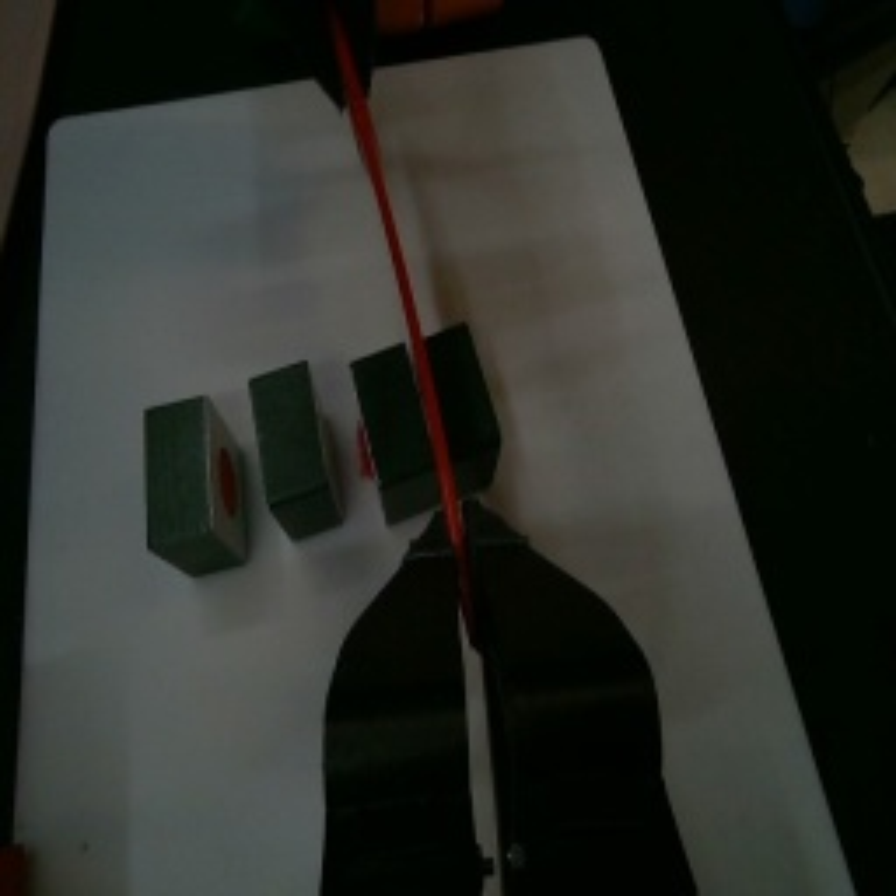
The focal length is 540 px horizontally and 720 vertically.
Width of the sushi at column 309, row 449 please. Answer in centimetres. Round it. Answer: 2 cm
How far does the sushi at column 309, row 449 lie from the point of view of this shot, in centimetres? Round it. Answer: 17 cm
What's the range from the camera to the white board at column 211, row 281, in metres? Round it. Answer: 0.23 m
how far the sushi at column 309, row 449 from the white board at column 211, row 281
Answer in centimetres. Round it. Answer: 10 cm
